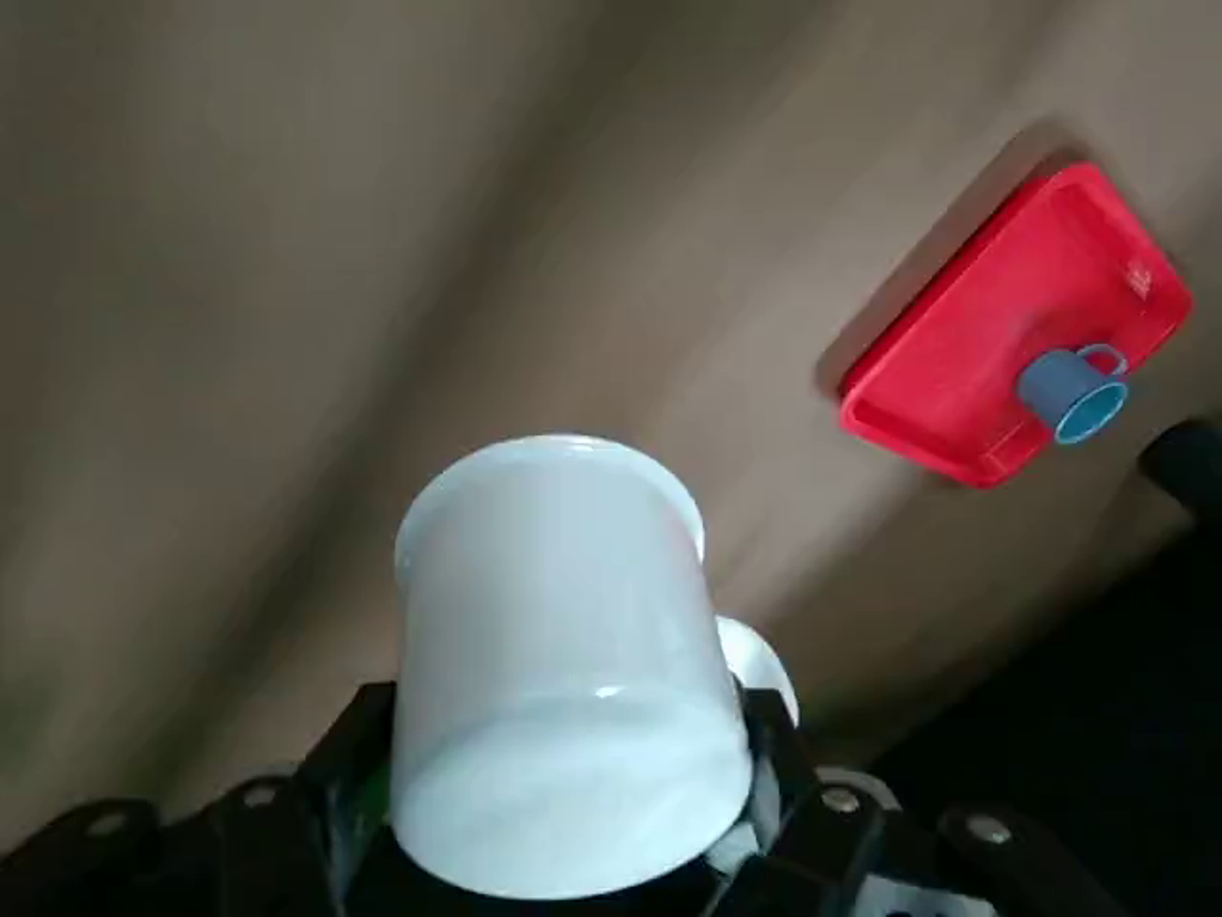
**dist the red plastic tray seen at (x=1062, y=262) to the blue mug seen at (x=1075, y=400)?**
134 millimeters

